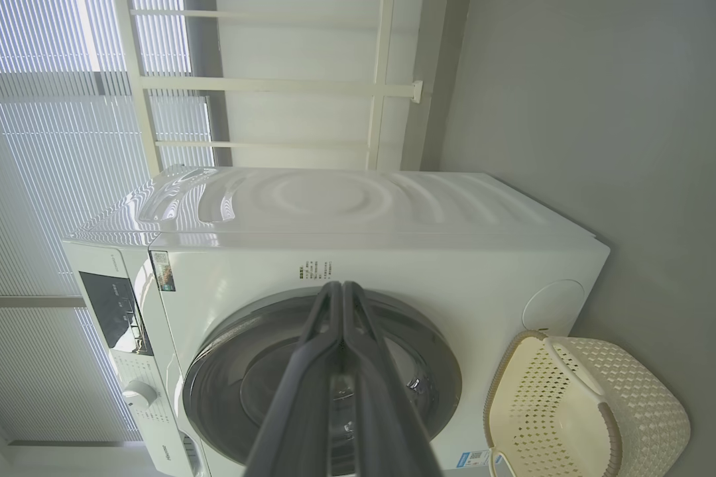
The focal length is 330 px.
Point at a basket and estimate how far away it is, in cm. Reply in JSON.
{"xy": [585, 419], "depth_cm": 56.6}
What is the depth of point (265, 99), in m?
1.226
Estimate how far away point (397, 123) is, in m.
1.305
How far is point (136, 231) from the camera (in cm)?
47.6
